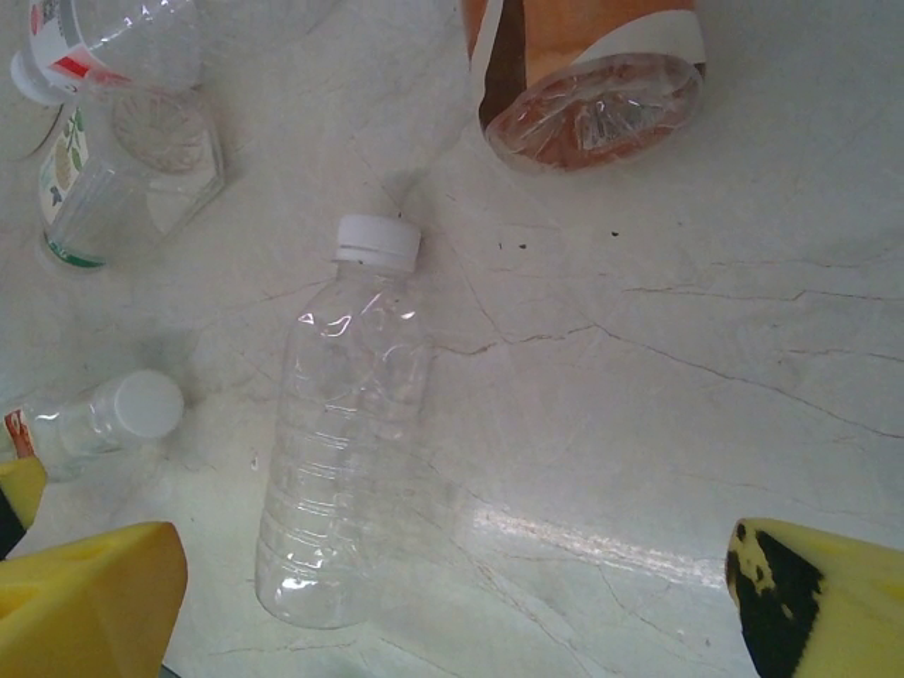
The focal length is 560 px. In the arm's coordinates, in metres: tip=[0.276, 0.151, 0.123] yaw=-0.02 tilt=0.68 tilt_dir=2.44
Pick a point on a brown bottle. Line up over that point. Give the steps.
Brown bottle: at (585, 81)
Going straight down, the gripper lands at: (630, 429)
Offset right in the picture ≈ 0.005 m, ignoring height (the point only appears left of the landing spot because of the viewpoint)
Offset up in the picture ≈ 0.094 m
Picture right, in the arm's axes = (cos(yaw), sin(yaw)) = (cos(-0.02), sin(-0.02)) = (1.000, -0.020)
Picture up, in the arm's axes = (-sin(yaw), cos(yaw)) = (0.020, 1.000)
Move = offset right × picture right + offset up × picture up = 0.005 × (1.000, -0.020) + 0.094 × (0.020, 1.000) = (0.007, 0.094) m
New position = tip + move = (0.276, 0.151) + (0.007, 0.094) = (0.283, 0.245) m
Distance to move = √(0.007² + 0.094²) = 0.094 m
Lined up before the move (within 0.02 m)? 0.094 ≥ 0.02, so no
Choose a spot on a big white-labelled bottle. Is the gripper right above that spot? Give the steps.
Big white-labelled bottle: at (158, 43)
Going straight down, the gripper lands at: (630, 429)
Offset right in the picture ≈ -0.201 m
Offset up in the picture ≈ 0.166 m
Picture right, in the arm's axes = (cos(yaw), sin(yaw)) = (cos(-0.02), sin(-0.02)) = (1.000, -0.020)
Picture up, in the arm's axes = (-sin(yaw), cos(yaw)) = (0.020, 1.000)
Move = offset right × picture right + offset up × picture up = -0.201 × (1.000, -0.020) + 0.166 × (0.020, 1.000) = (-0.198, 0.170) m
New position = tip + move = (0.276, 0.151) + (-0.198, 0.170) = (0.078, 0.321) m
Distance to move = √((-0.198)² + 0.170²) = 0.261 m
Lined up (within 0.02 m)? 0.261 ≥ 0.02, so no
